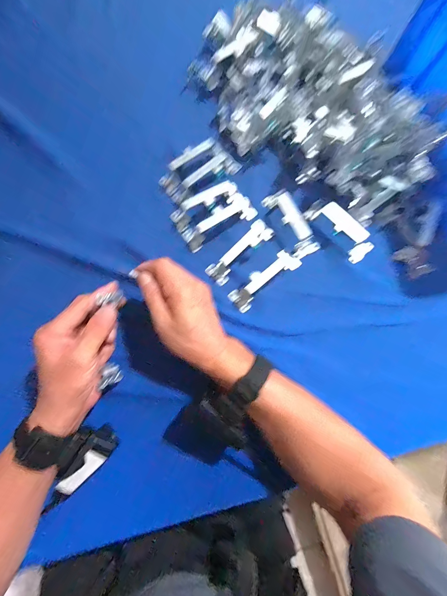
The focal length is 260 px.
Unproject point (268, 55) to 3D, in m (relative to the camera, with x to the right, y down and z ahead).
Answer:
(0.072, -0.392, 0.420)

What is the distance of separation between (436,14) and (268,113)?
10.03 inches

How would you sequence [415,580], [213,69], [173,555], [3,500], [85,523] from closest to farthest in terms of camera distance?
[415,580] < [3,500] < [85,523] < [173,555] < [213,69]

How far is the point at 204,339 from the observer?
0.28m

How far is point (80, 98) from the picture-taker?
572 millimetres

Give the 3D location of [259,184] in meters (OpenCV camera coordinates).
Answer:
(0.054, -0.172, 0.395)

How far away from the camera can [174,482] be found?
13.46 inches

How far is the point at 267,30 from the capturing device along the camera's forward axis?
39.4 cm

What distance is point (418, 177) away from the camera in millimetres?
345

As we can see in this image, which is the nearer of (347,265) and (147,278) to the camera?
(147,278)

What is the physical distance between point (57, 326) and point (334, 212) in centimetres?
36.9

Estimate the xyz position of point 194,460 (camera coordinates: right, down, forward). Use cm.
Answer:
(-4.0, 22.2, 35.5)

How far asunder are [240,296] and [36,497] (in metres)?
0.32

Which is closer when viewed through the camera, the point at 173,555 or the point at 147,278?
the point at 147,278

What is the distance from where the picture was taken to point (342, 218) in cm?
35.7

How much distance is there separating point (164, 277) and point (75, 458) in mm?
215

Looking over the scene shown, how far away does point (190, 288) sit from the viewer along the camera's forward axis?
0.916 ft

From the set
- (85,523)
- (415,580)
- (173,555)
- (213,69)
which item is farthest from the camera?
(213,69)

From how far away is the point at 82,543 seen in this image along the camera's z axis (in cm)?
30.0

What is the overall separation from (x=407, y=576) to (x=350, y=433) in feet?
0.34

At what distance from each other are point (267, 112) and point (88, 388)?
0.42 meters

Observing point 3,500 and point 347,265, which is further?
point 347,265

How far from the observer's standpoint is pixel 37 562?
28.1 cm
